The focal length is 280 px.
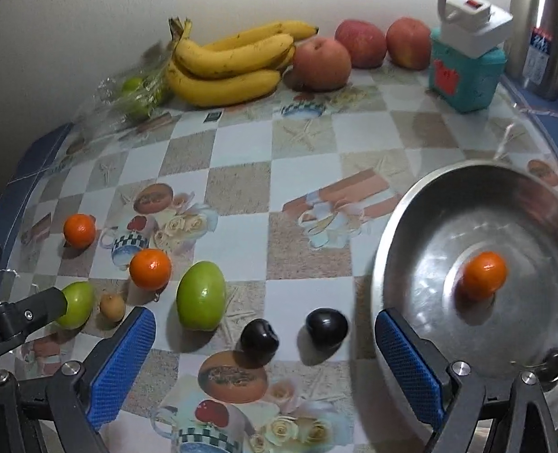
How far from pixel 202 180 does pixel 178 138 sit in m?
0.088

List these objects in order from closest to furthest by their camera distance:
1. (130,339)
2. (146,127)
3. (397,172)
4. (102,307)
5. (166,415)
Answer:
(130,339) < (166,415) < (102,307) < (397,172) < (146,127)

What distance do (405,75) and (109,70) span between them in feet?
1.705

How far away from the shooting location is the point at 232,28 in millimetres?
361

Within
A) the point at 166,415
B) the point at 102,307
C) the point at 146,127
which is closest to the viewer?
the point at 166,415

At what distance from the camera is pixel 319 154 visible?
0.261m

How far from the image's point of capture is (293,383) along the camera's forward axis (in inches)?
6.60

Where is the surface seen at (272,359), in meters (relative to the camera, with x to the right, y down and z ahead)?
(-0.004, 0.092, 0.179)

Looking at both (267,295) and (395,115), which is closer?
(267,295)

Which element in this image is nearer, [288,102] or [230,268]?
[230,268]

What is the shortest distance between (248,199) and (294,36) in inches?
9.40

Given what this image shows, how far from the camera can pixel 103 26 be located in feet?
1.075

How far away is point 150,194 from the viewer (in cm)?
28.3

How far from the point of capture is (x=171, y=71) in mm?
327

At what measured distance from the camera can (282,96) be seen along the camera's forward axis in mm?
321

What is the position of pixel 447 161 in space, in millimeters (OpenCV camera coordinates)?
(163, -63, 228)

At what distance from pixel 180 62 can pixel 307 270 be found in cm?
31.4

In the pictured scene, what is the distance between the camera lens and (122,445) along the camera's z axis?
0.494 feet

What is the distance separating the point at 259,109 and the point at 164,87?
0.168m

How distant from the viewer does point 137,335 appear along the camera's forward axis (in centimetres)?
9.0

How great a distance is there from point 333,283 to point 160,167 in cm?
23.3

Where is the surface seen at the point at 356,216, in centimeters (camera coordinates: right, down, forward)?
(6.3, -0.8, 22.1)

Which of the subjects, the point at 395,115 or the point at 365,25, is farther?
the point at 365,25
